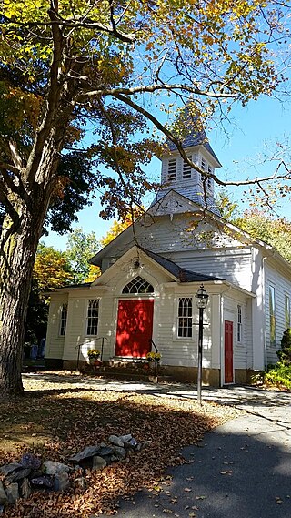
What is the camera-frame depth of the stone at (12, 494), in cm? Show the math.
Edge pixels: (11, 483), (13, 503)
Real size across the line of sight ≈ 18.5 cm
Size in the image = √((13 − 11)² + (503 − 483)²) = 20 px
Focal length ≈ 410 px
Depth = focal length × real size ÷ size in the image = 410 × 18.5 ÷ 20 = 379.2 cm
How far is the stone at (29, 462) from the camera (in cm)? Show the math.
Edge pixels: (21, 458), (41, 465)
Real size across the line of sight ≈ 21.0 cm
Size in the image = √((41 − 21)² + (465 − 458)²) = 21 px
Depth = focal length × real size ÷ size in the image = 410 × 21.0 ÷ 21 = 410.0 cm
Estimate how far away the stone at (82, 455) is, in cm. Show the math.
Edge pixels: (72, 462), (99, 446)
Real size across the line of sight ≈ 35.4 cm
Size in the image = √((99 − 72)² + (462 − 446)²) = 31 px
Depth = focal length × real size ÷ size in the image = 410 × 35.4 ÷ 31 = 468.2 cm
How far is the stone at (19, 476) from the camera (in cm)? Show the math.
Edge pixels: (5, 481), (30, 471)
Real size across the line of sight ≈ 25.7 cm
Size in the image = √((30 − 5)² + (481 − 471)²) = 27 px
Depth = focal length × real size ÷ size in the image = 410 × 25.7 ÷ 27 = 390.3 cm
